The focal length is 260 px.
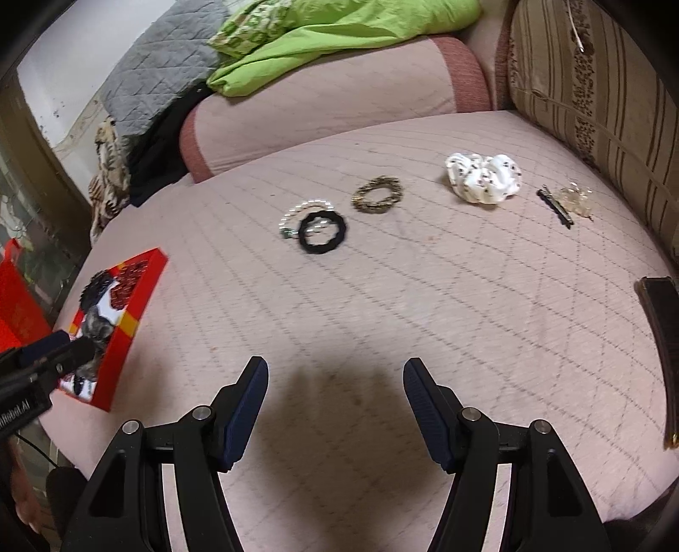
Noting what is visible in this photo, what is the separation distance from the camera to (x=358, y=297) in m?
0.215

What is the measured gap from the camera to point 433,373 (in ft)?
0.511

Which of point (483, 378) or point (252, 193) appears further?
point (252, 193)

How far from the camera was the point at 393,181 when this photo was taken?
27.6 cm

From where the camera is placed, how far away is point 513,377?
5.16 inches

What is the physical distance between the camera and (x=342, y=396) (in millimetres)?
167

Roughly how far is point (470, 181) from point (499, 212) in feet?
0.152

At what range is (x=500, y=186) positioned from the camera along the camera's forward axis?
0.648 feet

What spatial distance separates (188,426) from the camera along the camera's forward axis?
0.064 m

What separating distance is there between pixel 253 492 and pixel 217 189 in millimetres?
524

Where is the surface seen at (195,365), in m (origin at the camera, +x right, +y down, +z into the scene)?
(-0.135, 0.070, 0.219)

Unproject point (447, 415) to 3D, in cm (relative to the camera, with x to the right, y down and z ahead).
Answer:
(3.7, 4.0, 7.3)

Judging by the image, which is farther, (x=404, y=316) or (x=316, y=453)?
(x=404, y=316)

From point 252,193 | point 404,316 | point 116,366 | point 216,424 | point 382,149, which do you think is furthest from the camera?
point 252,193

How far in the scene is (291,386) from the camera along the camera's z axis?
182 millimetres

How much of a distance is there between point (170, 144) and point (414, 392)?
838mm

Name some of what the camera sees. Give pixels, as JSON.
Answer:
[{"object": "black hairpin", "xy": [554, 208]}, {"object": "small clear clip", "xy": [575, 200]}]

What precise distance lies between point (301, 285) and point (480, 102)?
57.9cm
